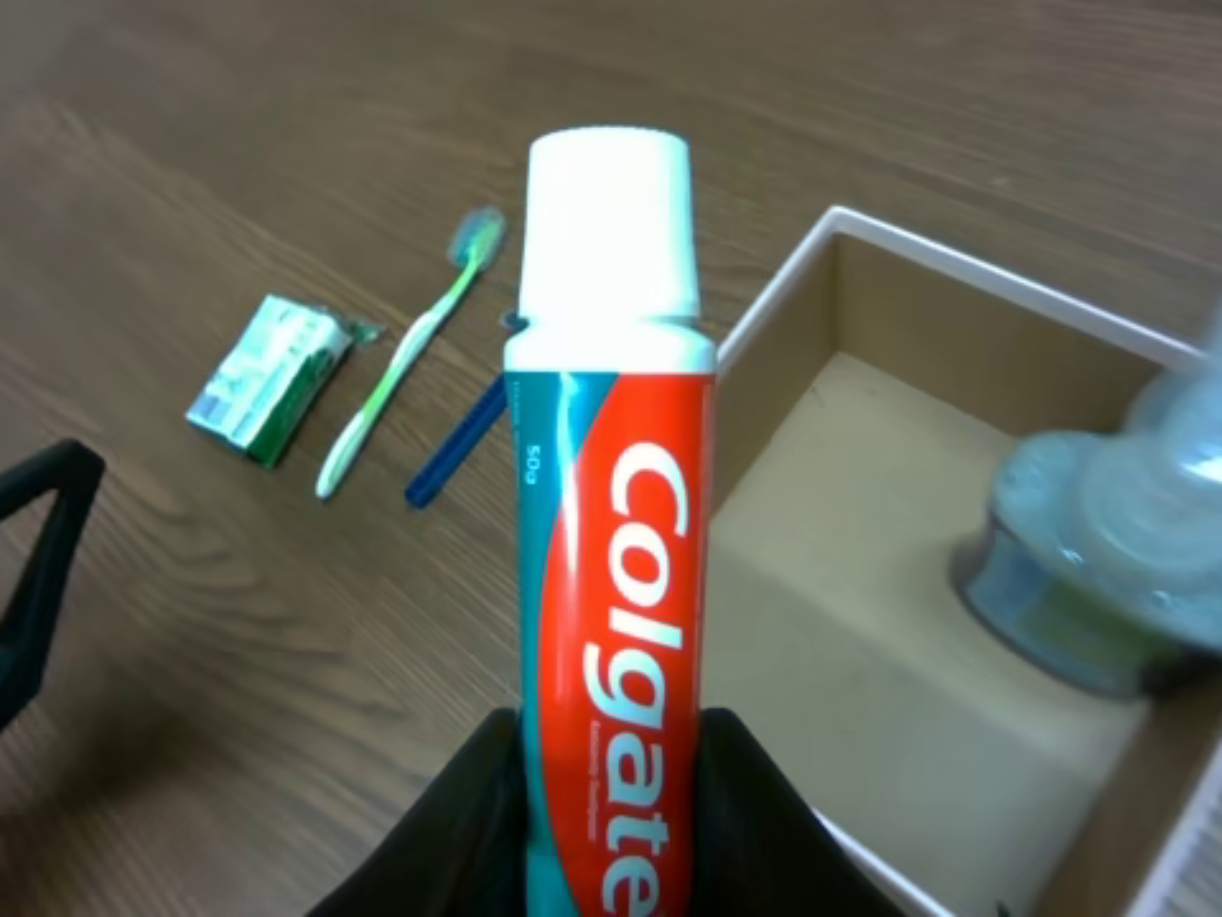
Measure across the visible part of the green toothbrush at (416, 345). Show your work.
True span ≈ 19.2 cm
Edge pixels: (329, 496), (495, 210)
Span in the image = √((495 − 329)² + (496 − 210)²) = 331 px
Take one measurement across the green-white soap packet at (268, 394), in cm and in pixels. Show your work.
True span ≈ 8.8 cm
Edge pixels: (233, 446), (325, 312)
Span in the image = √((325 − 233)² + (446 − 312)²) = 163 px
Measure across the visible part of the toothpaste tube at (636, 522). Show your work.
True span ≈ 1.8 cm
Edge pixels: (520, 522), (706, 522)
Span in the image = 706 − 520 = 186 px
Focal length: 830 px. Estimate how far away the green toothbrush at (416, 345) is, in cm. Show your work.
Depth = focal length × true span / span in the image = 830 × 19.2 / 331 = 48.1 cm
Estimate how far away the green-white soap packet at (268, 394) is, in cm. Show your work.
Depth = focal length × true span / span in the image = 830 × 8.8 / 163 = 44.8 cm
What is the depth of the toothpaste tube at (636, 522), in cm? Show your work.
Depth = focal length × true span / span in the image = 830 × 1.8 / 186 = 8.0 cm
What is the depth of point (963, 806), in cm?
30.7
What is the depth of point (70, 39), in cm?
71.6
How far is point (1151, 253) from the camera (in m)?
0.382
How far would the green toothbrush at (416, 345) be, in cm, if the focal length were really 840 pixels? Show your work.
Depth = focal length × true span / span in the image = 840 × 19.2 / 331 = 48.7 cm
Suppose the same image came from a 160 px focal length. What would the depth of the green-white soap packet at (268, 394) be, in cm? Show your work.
Depth = focal length × true span / span in the image = 160 × 8.8 / 163 = 8.6 cm
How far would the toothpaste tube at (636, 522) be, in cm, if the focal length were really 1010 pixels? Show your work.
Depth = focal length × true span / span in the image = 1010 × 1.8 / 186 = 9.8 cm
